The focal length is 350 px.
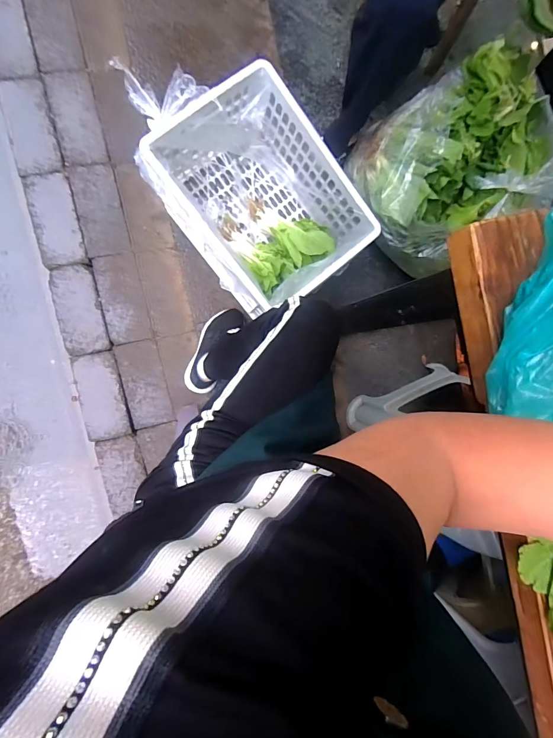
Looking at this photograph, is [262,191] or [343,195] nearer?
[343,195]

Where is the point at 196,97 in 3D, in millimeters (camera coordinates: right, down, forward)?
(-167, -571, 746)

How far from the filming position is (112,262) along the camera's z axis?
95.2cm

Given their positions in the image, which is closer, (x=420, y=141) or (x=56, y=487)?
(x=420, y=141)

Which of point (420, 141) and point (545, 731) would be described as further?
point (420, 141)

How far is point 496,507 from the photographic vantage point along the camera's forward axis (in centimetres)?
20.0

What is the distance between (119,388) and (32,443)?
0.884 feet

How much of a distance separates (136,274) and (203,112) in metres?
0.421

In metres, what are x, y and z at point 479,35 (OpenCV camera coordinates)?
(0.571, -0.937, 0.997)

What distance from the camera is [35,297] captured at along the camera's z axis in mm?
936

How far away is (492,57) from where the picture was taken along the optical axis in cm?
73.7

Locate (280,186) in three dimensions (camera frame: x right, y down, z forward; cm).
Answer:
(1.1, -51.6, 100.3)

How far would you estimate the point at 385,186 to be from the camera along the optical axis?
2.650 ft

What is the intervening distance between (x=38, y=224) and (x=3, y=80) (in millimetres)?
371

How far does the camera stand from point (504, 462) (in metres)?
0.199

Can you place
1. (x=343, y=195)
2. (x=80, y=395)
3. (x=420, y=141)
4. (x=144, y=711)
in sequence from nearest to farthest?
1. (x=144, y=711)
2. (x=420, y=141)
3. (x=343, y=195)
4. (x=80, y=395)

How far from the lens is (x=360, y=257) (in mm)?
1044

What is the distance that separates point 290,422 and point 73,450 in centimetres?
73.9

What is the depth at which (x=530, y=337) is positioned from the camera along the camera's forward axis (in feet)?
0.925

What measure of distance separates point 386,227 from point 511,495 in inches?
30.03

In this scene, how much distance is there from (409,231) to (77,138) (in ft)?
2.923

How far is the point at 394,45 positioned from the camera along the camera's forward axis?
66.3cm

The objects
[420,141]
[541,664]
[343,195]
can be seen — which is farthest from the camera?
[343,195]
